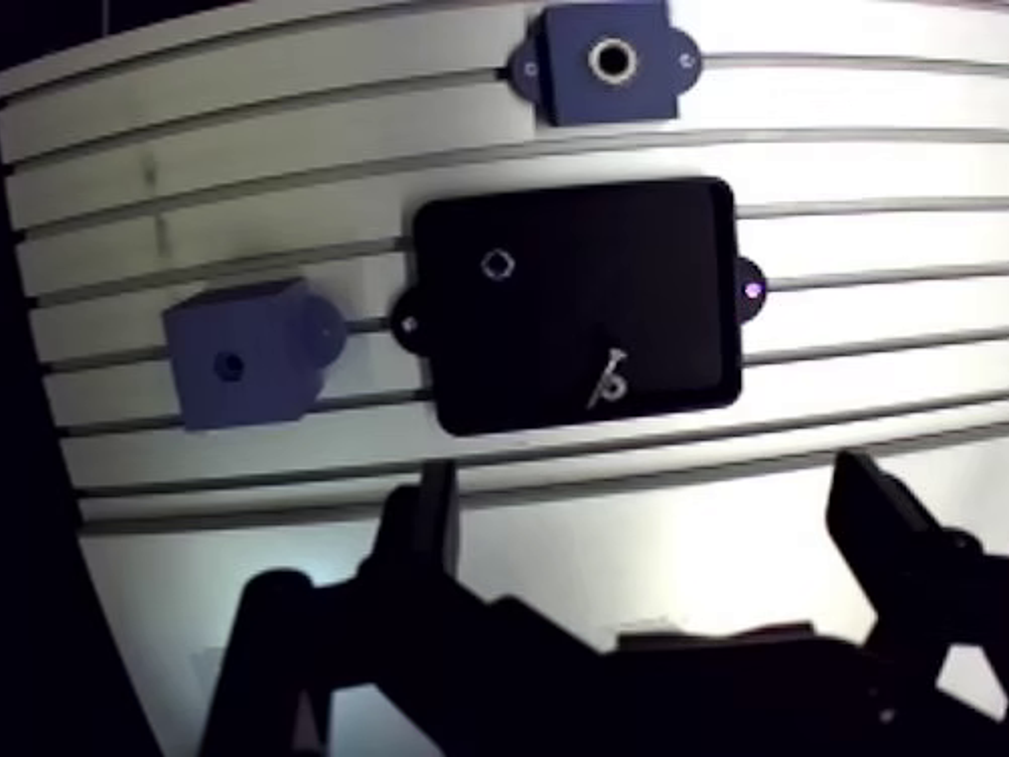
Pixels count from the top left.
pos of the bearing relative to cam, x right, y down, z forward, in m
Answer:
[-0.006, -0.075, 0.474]
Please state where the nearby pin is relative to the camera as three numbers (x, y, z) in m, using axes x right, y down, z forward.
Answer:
[0.063, -0.006, 0.495]
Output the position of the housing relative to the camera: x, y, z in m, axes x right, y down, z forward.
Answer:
[0.032, -0.189, 0.428]
